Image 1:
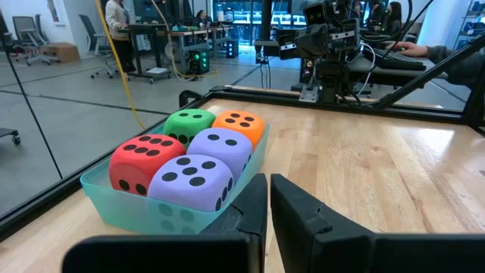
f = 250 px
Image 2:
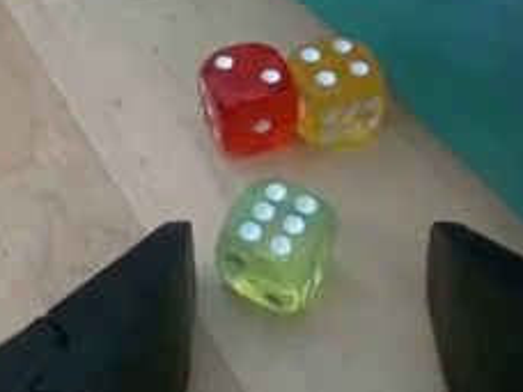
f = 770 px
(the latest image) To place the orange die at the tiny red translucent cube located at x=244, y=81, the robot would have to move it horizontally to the left in the image.
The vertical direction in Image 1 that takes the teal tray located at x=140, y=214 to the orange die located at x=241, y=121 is up.
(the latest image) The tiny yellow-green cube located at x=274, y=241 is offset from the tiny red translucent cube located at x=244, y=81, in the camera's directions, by 0.4 cm to the right, 2.4 cm down and 2.0 cm back.
